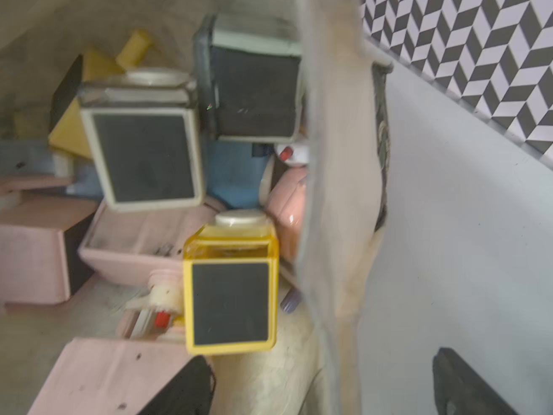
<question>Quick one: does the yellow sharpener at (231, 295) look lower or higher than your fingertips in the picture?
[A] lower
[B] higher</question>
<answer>[B] higher</answer>
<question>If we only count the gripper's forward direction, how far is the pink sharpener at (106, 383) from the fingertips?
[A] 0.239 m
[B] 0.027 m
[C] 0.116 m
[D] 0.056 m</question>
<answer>[B] 0.027 m</answer>
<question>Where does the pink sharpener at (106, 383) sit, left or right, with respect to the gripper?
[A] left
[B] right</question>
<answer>[A] left</answer>
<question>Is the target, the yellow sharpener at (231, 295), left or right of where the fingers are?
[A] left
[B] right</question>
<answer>[A] left</answer>
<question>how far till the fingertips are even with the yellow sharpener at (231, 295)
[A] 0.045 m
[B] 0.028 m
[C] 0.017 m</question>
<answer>[A] 0.045 m</answer>
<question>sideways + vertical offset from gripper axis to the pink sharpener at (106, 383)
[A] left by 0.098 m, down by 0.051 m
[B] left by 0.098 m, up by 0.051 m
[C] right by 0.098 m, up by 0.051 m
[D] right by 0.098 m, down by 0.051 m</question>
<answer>[A] left by 0.098 m, down by 0.051 m</answer>
